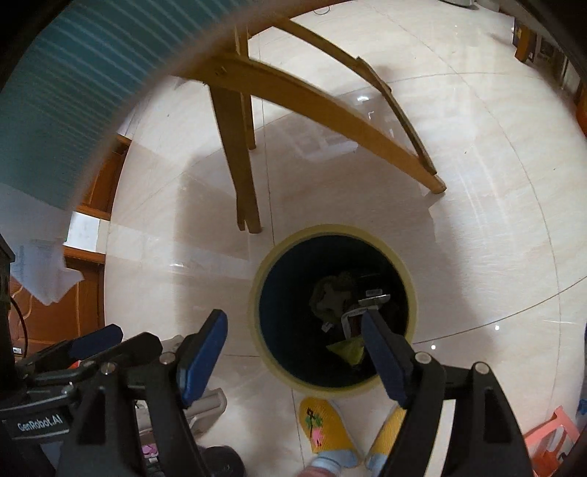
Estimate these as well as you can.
Prompt: Estimate depth: point [273, 423]. Measure in cm. Just the number.
Response: 51.9

Prompt: Estimate depth: point [431, 262]. Measure in cm. Just the number.
Response: 43.2

Prompt: Estimate depth: point [380, 326]. Measure in cm. Just the number.
Response: 9.7

Prompt: Estimate depth: point [177, 89]. Measure in cm. Just the number.
Response: 134.2

Prompt: Estimate depth: point [186, 327]. Measure in cm. Just the number.
Response: 72.5

